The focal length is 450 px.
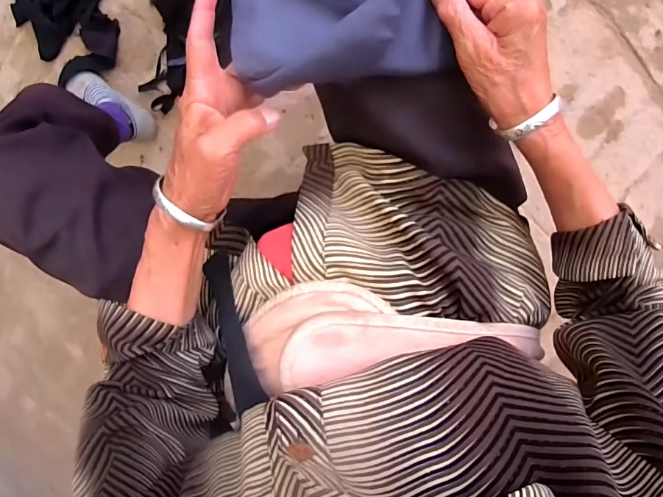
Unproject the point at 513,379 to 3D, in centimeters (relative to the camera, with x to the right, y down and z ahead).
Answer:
(10.3, 7.9, 24.0)

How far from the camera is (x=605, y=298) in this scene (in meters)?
0.30

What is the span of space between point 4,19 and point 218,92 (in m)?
0.86

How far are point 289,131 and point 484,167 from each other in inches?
20.49

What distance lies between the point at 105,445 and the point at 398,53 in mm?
350

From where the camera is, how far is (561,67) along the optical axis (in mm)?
686

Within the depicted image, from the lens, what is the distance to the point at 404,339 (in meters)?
0.30

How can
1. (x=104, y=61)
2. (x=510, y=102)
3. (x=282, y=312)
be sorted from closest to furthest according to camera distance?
(x=510, y=102) < (x=282, y=312) < (x=104, y=61)

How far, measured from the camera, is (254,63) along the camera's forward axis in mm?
277

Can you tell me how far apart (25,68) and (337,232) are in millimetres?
881

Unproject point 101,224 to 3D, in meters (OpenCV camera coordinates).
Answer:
(-0.223, -0.016, 0.399)

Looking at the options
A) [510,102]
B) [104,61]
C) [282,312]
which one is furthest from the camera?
[104,61]

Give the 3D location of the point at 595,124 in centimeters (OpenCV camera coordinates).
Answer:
(48.6, -21.4, 70.7)

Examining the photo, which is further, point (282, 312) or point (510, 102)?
point (282, 312)

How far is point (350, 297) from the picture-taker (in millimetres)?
314

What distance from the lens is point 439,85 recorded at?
294 millimetres

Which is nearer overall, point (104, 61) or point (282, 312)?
point (282, 312)

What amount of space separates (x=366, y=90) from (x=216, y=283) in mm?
205

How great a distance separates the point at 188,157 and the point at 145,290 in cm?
11.1

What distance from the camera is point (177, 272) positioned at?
12.76 inches

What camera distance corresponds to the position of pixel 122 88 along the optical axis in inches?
29.51

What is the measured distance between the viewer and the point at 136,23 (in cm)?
70.6
